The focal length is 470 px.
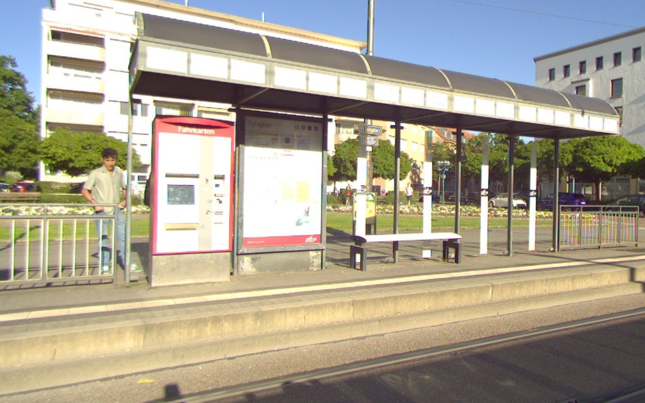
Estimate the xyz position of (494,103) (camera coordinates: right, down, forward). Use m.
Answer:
(2.54, -1.40, 6.74)

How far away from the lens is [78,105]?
149 ft

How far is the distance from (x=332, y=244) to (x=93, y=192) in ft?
16.1

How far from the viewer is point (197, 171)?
19.3ft

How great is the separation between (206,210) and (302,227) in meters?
1.59

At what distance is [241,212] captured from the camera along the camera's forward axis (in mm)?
6563

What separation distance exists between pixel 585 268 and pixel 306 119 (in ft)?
15.2

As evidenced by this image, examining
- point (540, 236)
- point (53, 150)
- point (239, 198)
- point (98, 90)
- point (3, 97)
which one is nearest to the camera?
point (239, 198)

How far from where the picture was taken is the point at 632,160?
35.9 meters

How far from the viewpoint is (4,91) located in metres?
65.0

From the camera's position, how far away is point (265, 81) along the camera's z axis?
5.34 meters

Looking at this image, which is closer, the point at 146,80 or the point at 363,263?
the point at 146,80

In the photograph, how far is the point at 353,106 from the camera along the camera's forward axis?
733 cm

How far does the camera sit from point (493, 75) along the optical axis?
7.14 meters

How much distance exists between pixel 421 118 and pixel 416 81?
1.83 metres

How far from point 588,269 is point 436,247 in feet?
10.6

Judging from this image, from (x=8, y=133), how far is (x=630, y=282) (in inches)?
1289

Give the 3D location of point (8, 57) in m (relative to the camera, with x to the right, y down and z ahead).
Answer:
(-42.01, -18.78, 68.70)

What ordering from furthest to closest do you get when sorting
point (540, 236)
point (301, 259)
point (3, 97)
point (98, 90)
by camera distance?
point (3, 97), point (98, 90), point (540, 236), point (301, 259)

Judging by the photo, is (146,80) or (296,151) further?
(296,151)

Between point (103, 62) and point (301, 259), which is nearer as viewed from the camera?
point (301, 259)

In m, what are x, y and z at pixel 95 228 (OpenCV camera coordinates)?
(-2.60, 0.30, 5.84)

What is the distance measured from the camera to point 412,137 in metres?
74.9
